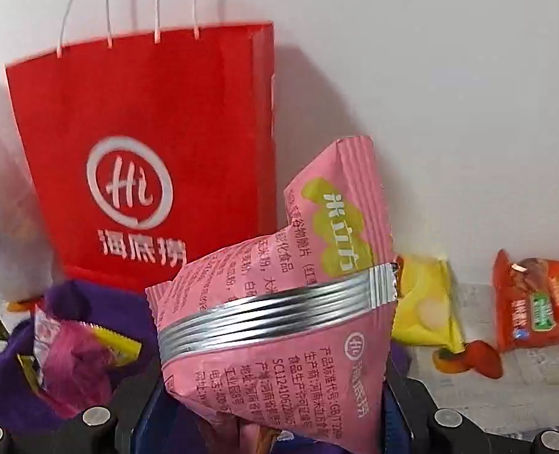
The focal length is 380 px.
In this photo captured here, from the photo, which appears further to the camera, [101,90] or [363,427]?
[101,90]

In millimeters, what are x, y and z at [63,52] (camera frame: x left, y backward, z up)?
(164, -232, 137)

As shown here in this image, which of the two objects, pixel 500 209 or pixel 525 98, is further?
pixel 500 209

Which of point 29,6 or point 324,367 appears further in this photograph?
point 29,6

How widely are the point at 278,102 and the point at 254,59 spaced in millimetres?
130

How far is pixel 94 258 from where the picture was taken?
1.137ft

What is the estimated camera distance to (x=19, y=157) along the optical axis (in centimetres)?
34.9

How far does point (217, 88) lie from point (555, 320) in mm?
405

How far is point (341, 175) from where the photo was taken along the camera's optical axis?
82mm

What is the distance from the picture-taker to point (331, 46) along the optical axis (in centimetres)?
31.1

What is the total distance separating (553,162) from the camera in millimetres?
334

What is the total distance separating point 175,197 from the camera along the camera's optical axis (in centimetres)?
28.9

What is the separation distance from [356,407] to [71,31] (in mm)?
415

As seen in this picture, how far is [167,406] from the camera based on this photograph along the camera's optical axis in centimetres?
8.6

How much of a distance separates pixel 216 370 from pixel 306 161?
1.053ft

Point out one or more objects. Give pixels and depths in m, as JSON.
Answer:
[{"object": "pink packet", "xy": [284, 322], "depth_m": 0.075}]

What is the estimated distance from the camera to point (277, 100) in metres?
0.35

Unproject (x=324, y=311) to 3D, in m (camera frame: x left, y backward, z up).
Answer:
(-0.009, -0.075, -0.017)
